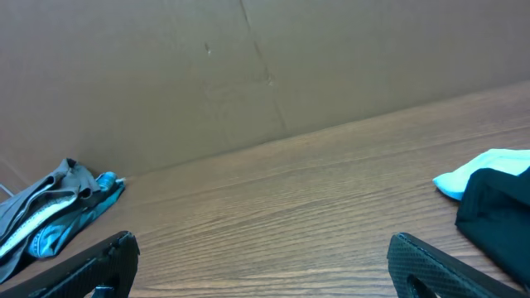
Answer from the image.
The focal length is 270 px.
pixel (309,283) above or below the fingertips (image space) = below
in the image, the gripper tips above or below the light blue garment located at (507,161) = below
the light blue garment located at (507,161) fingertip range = 380 mm
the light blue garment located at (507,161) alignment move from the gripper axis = 299 mm to the right and 79 mm down
